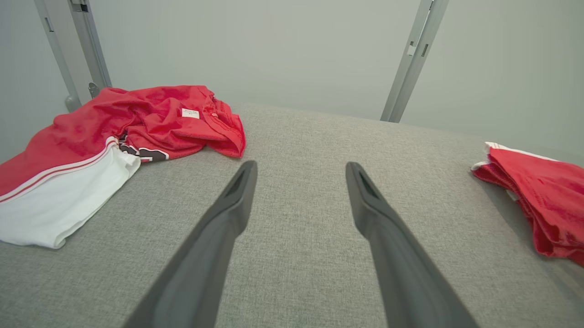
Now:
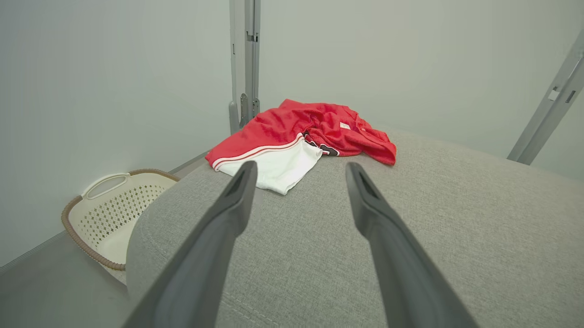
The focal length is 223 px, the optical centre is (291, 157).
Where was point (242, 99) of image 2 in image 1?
[92, 91]
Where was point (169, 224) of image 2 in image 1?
out of view
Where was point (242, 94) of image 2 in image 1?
[90, 84]
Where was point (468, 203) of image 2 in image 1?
[320, 188]
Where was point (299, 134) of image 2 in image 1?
[109, 138]
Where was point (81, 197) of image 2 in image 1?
out of view
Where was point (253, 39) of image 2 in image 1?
[83, 8]
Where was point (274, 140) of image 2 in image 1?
[73, 155]
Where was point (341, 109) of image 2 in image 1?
[195, 90]
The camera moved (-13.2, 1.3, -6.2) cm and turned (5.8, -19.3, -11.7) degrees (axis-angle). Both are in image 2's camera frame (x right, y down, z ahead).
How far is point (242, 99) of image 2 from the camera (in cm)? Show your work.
Same point in image 1: (92, 91)
Lens distortion: too large to triangulate
Depth by eye ≈ 99.6 cm
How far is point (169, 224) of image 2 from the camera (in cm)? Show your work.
Same point in image 1: out of view, so can't triangulate
Depth by eye ≈ 26.1 cm
